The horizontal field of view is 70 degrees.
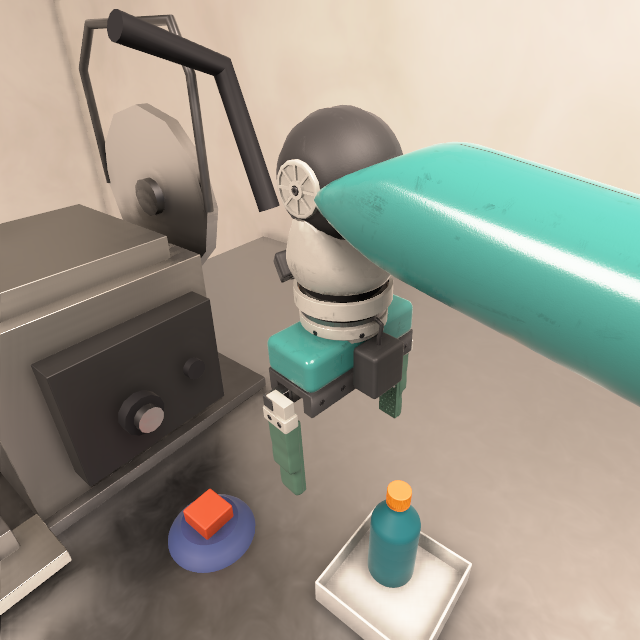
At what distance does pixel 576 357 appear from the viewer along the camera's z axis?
0.189m

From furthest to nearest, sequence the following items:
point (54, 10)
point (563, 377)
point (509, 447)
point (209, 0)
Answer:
point (54, 10) > point (209, 0) > point (563, 377) > point (509, 447)

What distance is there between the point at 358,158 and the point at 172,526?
0.709 metres

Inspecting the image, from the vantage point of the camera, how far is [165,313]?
0.759 meters

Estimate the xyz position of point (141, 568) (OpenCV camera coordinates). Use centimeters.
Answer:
(-27.1, 37.7, 69.8)

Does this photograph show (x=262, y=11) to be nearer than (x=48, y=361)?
No

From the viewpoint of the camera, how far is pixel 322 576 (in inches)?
25.24

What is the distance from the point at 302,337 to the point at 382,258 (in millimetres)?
99

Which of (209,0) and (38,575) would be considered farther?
(209,0)

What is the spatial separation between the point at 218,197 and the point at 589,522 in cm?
171.8

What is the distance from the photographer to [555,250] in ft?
0.591

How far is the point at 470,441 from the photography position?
0.913 metres

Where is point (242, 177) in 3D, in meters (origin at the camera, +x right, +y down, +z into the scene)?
(-0.306, -0.563, 1.818)

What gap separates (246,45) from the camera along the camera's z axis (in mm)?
1541

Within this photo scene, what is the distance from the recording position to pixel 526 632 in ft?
2.029

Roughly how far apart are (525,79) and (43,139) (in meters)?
2.225

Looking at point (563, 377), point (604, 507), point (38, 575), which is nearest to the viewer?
point (38, 575)

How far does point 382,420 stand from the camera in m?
0.965

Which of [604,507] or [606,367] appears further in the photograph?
[604,507]

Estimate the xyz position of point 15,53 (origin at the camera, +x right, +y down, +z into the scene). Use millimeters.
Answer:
(-1374, -1203, 2076)

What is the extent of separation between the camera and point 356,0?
124.9 centimetres

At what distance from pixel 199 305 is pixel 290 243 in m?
0.538

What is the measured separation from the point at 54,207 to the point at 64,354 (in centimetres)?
212.8
